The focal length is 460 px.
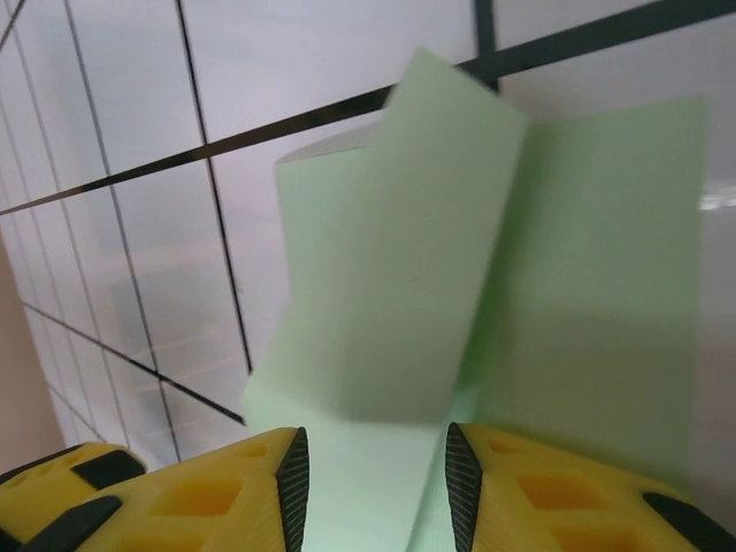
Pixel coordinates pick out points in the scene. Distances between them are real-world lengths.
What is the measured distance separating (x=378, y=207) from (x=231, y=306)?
0.095 m

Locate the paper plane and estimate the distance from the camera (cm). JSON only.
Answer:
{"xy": [404, 286], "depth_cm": 8.3}

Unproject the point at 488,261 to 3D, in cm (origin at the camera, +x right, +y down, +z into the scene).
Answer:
(2.0, -0.3, 7.6)

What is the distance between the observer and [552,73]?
2.69 inches

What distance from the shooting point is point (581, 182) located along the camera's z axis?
0.228 feet

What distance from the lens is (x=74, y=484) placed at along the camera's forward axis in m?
0.180

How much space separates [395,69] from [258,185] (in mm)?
57

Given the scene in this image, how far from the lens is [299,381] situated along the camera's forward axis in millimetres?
104

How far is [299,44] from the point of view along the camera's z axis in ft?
0.341

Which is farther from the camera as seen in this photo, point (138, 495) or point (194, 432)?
point (194, 432)

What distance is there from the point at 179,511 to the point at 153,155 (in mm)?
145

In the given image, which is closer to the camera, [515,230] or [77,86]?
[515,230]

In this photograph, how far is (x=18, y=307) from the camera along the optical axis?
0.543m

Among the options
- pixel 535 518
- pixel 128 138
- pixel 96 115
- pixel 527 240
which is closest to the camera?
pixel 535 518

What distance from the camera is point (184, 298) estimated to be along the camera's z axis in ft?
0.613

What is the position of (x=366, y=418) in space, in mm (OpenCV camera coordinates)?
(0, 30, 98)

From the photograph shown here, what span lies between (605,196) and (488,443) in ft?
0.149

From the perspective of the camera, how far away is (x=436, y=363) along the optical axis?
0.281ft
